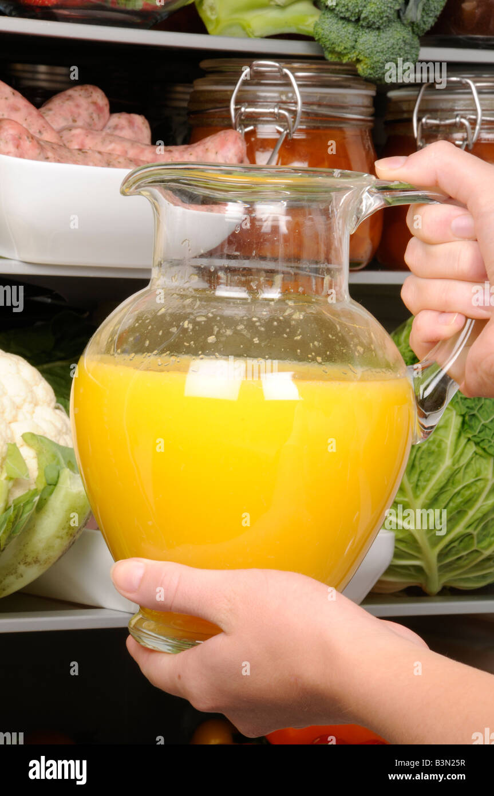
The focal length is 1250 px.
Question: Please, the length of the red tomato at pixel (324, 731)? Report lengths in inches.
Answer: Approx. 2.8 in

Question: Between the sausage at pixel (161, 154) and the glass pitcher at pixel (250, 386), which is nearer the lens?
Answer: The glass pitcher

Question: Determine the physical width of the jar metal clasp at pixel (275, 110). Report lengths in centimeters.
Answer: Approx. 4.3 cm

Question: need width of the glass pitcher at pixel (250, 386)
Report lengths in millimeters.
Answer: Approx. 148 mm

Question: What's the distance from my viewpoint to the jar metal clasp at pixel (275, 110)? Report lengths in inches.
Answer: Approx. 28.7 in

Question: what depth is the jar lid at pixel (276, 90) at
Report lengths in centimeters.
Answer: Approx. 73.8 cm

